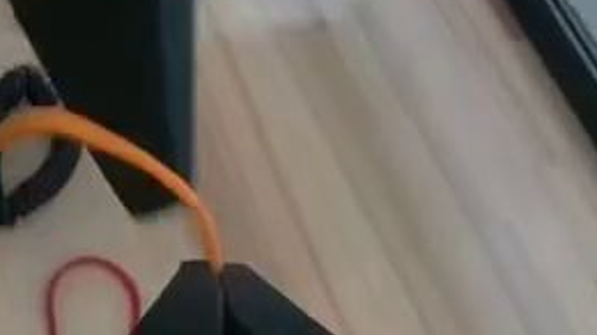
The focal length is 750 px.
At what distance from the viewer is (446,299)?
12.72 inches

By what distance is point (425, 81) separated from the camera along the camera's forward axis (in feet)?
1.277

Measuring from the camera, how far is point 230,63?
0.317m

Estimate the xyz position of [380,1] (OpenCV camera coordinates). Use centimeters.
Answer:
(4.0, -8.6, 40.1)

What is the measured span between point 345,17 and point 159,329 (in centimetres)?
31.4

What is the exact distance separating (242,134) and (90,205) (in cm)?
7.8

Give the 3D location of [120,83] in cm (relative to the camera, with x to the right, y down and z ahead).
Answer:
(-3.1, -1.5, 12.7)

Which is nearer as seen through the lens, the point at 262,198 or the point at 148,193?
the point at 148,193

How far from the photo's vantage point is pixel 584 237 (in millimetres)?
400

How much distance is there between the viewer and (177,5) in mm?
130

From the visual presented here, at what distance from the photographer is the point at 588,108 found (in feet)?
1.478

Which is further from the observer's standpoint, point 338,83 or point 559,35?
point 559,35

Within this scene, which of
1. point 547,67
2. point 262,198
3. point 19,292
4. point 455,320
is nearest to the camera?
point 19,292

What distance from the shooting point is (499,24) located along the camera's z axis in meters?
0.457

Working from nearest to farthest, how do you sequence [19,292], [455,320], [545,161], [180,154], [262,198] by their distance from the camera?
[180,154], [19,292], [262,198], [455,320], [545,161]

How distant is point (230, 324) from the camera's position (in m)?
0.085

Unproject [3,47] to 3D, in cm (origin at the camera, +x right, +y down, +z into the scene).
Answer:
(-10.6, -4.4, 25.5)

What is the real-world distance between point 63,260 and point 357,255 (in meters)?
0.123

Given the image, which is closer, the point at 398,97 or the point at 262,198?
the point at 262,198

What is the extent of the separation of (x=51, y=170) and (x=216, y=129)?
78 mm

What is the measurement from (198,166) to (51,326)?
0.088 metres

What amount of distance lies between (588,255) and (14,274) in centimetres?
28.6

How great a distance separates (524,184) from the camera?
0.393m
